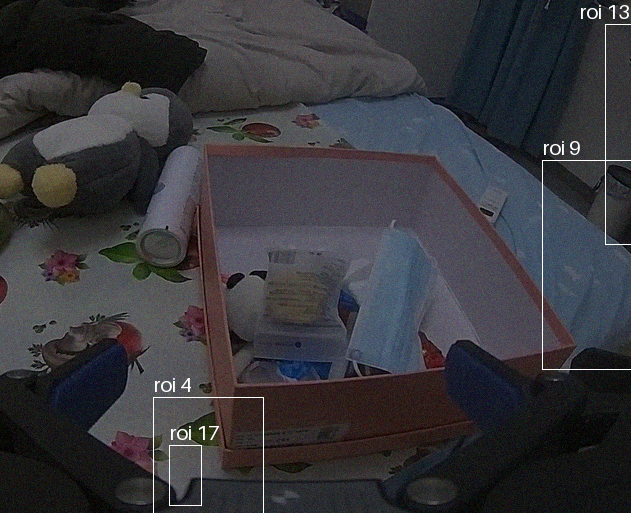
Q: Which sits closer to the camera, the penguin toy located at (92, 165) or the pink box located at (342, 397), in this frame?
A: pink box
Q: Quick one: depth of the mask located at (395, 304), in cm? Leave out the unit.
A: 48.7
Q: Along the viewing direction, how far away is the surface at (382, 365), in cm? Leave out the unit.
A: 44.4
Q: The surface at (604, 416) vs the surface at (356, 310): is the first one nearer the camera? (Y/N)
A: Y
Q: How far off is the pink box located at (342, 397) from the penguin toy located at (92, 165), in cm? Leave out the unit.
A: 38.0
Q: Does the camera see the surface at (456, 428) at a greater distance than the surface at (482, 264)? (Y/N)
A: N
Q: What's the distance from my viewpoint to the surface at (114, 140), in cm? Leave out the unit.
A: 56.3
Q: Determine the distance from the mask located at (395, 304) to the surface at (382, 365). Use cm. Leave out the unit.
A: 6.9
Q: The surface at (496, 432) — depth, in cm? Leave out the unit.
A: 7.4
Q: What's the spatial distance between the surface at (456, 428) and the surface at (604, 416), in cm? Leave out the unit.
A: 37.6
